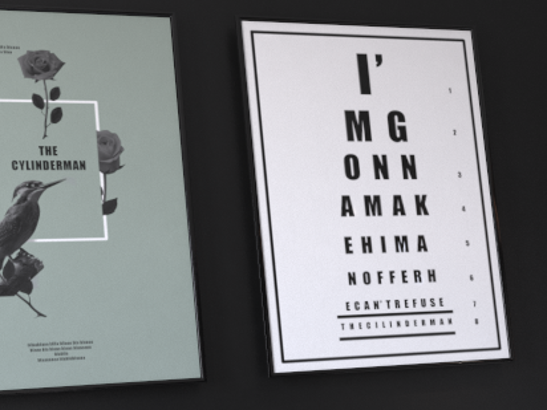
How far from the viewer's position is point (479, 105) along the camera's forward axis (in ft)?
12.2

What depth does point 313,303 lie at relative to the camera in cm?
340

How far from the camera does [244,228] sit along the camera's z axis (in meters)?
3.45

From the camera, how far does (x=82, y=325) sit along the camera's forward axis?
319cm

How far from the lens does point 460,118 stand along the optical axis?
3.70 metres

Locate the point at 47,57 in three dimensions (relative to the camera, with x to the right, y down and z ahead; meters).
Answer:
(-0.62, -0.40, 3.36)

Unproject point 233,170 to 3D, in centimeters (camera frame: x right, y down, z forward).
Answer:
(-12, -10, 349)

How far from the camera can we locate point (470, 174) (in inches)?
144

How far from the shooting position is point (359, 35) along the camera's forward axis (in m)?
3.67

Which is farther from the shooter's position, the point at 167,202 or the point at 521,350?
the point at 521,350

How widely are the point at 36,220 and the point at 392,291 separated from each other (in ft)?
3.44

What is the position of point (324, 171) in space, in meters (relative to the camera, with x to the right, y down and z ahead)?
(0.15, -0.10, 3.52)

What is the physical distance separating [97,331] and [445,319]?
104 cm

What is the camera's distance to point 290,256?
3418 mm

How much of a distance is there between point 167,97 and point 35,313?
73 cm

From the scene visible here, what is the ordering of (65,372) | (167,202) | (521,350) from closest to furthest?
(65,372) < (167,202) < (521,350)

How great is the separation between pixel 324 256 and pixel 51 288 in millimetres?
794

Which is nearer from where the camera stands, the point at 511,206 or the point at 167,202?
the point at 167,202

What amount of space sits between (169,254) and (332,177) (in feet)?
1.83

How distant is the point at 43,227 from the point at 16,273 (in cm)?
15

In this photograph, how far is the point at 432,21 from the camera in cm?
382

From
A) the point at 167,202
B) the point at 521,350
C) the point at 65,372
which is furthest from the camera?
the point at 521,350

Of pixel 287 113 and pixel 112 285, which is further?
pixel 287 113
